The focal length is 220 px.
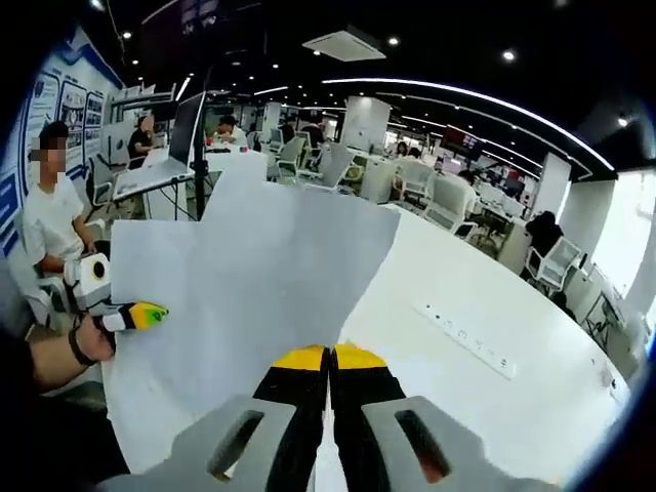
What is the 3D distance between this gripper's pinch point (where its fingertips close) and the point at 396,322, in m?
0.290

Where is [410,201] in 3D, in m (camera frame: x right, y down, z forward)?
(1.453, -0.837, 3.556)

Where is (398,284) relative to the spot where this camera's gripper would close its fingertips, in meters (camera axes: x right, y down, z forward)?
(0.153, 0.028, 0.357)

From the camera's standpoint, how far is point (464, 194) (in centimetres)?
175.6

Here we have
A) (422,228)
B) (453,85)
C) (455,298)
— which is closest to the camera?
(455,298)

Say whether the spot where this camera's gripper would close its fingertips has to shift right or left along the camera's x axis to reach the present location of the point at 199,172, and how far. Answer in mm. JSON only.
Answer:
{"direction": "left", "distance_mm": 477}

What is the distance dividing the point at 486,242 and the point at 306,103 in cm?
513.5

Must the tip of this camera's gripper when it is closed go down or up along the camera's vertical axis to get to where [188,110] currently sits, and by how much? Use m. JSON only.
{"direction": "up", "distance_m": 0.507}

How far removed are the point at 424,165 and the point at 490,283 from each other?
313.5cm

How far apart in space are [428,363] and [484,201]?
303.1 cm

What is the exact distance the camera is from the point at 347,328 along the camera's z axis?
1.149 ft

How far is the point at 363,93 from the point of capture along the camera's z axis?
436.5 cm

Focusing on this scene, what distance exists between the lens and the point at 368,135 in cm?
463.8

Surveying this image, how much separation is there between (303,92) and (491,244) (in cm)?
540.0

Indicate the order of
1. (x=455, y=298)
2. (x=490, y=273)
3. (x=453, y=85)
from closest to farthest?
(x=455, y=298) → (x=490, y=273) → (x=453, y=85)

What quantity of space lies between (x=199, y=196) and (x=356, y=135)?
4849mm

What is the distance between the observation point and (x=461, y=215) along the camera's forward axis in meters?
1.845

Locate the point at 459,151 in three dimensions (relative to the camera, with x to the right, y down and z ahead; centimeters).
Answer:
(171.0, -127.0, 221.6)

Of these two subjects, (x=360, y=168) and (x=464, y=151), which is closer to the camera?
(x=464, y=151)

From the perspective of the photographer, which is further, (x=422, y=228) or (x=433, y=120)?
(x=433, y=120)

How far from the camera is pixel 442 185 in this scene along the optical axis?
78.12 inches

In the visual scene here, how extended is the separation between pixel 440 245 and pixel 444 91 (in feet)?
15.090

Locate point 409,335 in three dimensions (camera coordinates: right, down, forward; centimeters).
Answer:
(14.9, 16.0, 35.4)

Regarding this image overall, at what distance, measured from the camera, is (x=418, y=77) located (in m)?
2.819

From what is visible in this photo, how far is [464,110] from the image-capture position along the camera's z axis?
3.460m

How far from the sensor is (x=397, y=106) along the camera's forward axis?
4.398 m

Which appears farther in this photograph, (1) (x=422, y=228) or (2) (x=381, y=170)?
(2) (x=381, y=170)
